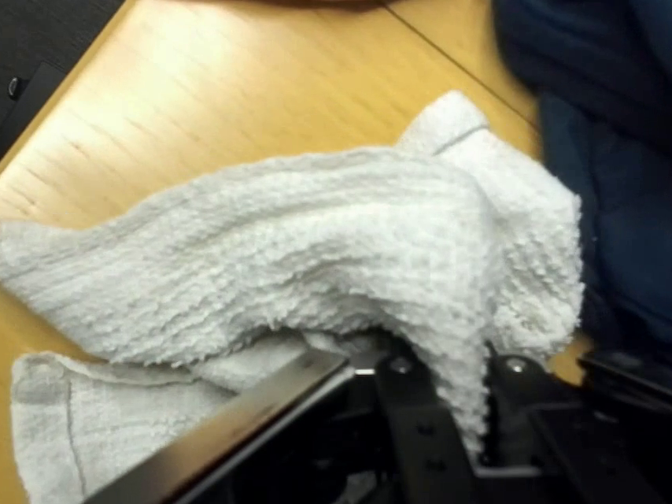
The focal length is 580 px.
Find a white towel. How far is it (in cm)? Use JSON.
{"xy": [408, 239], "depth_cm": 13.3}
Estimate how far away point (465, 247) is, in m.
0.132
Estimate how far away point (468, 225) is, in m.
0.135
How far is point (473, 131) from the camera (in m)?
0.154
